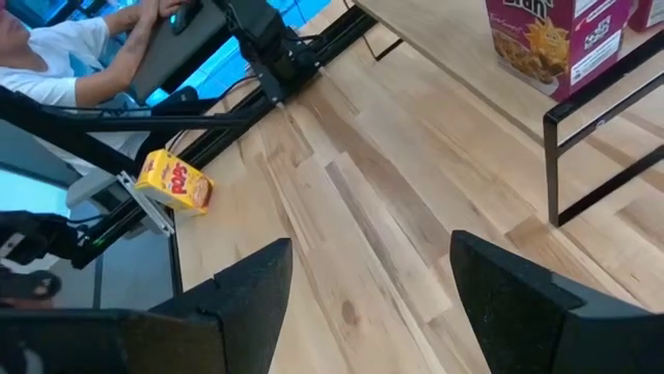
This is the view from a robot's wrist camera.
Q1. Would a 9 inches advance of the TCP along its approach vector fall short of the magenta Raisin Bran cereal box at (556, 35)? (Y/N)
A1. N

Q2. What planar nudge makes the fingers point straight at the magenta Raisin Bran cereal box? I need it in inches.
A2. Right: 4.7 inches / up: 2.8 inches

